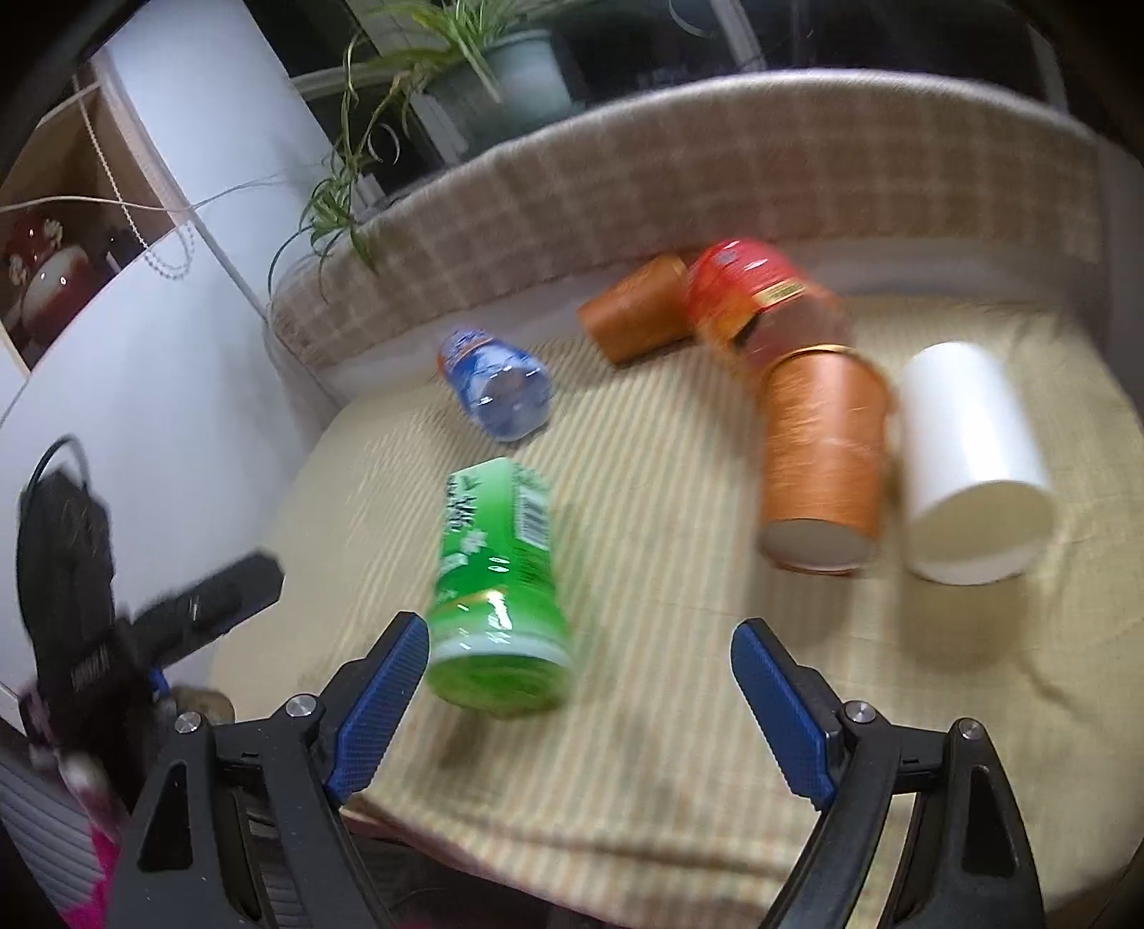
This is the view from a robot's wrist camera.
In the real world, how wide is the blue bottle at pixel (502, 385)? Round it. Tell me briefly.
That'd be about 6 centimetres.
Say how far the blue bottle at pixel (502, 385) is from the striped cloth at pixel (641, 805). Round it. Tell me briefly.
About 26 centimetres apart.
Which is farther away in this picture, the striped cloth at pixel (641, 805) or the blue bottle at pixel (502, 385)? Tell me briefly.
The blue bottle is the more distant one.
